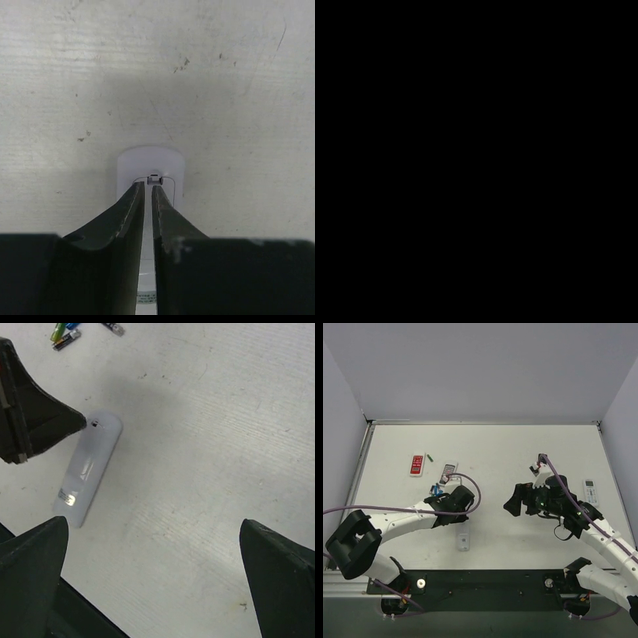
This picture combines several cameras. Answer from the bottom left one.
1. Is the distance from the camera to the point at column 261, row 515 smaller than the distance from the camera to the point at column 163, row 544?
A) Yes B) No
A) Yes
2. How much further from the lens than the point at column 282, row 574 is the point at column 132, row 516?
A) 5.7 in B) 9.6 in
B) 9.6 in
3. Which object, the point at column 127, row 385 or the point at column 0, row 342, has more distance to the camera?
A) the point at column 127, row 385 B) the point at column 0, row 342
A) the point at column 127, row 385
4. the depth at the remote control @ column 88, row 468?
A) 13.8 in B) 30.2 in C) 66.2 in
A) 13.8 in
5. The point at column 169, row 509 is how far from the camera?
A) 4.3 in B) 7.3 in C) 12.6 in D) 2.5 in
C) 12.6 in
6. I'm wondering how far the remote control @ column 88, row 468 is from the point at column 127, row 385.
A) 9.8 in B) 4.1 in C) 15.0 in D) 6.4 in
B) 4.1 in
